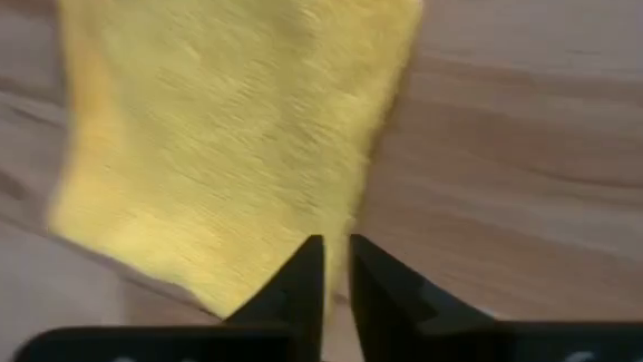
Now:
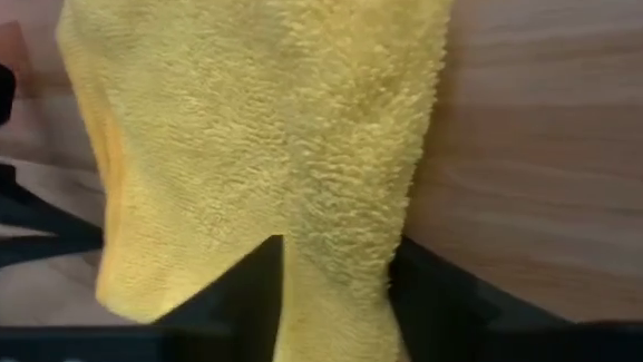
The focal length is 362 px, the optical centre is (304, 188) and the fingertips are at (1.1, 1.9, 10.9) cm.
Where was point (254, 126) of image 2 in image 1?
[249, 83]
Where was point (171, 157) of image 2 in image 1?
[156, 97]
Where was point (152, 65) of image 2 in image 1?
[156, 11]
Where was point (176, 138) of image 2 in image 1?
[167, 81]
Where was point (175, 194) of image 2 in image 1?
[153, 131]
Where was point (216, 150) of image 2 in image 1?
[206, 98]
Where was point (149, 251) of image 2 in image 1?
[110, 180]
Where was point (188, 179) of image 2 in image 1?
[170, 120]
